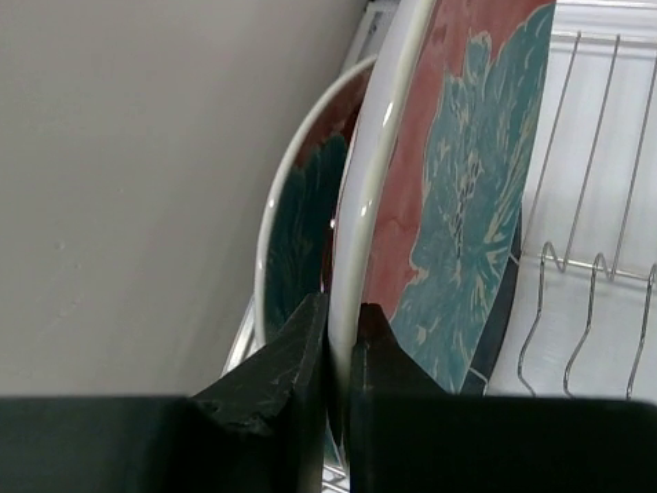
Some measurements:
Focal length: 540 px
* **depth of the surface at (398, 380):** 87 mm
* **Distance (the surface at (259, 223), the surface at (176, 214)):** 103 mm
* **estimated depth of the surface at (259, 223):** 482 mm
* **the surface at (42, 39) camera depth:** 279 mm
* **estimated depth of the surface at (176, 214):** 391 mm
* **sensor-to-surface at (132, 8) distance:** 322 mm
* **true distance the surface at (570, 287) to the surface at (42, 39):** 353 mm
